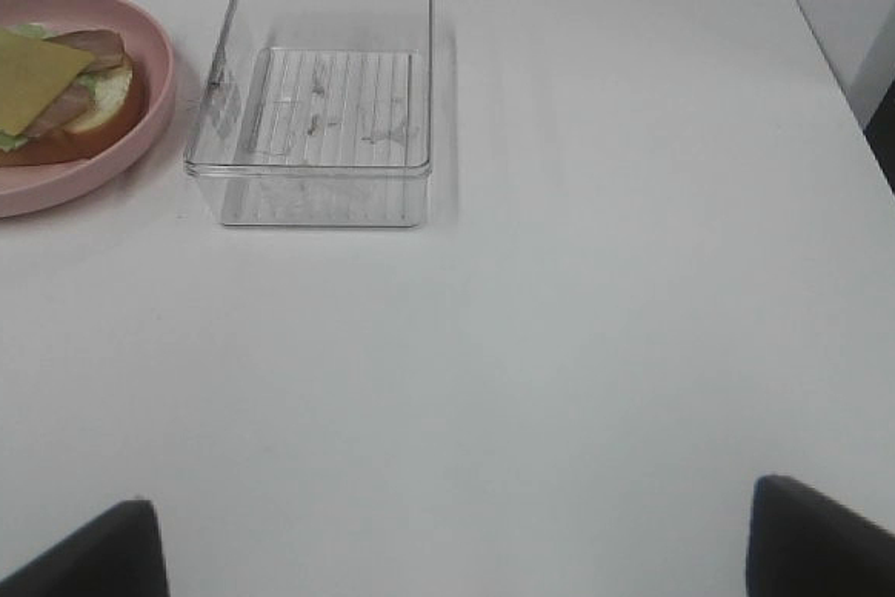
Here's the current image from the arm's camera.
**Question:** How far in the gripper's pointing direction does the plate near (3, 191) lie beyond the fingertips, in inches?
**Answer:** 12.9

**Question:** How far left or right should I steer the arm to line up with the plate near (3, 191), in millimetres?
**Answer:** 234 to the left

